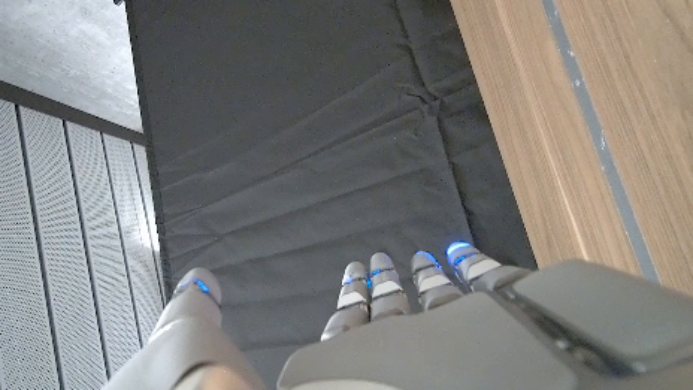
Does the point at x=527, y=186 fall at a range of less than 390 millimetres from the camera?
Answer:
Nope.
What's the distance from my viewpoint to the point at x=259, y=196 (millimeters)? Roughly is fine.
Answer:
The depth is 803 millimetres.
Which is closer to where the photo was taken from, the point at x=191, y=254 or the point at x=523, y=203?
Answer:
The point at x=523, y=203 is closest.
Is the point at x=496, y=18 or the point at x=24, y=120 the nearer one?
Answer:
Closer: the point at x=496, y=18
What's the depth to the point at x=575, y=184 (millimeters)? Roughly is fine.
Answer:
I'd estimate 368 millimetres.
How far are the point at x=527, y=186 and the point at x=191, y=254 from each other (millimeters)? Roughly is fine.
Answer:
~759 millimetres
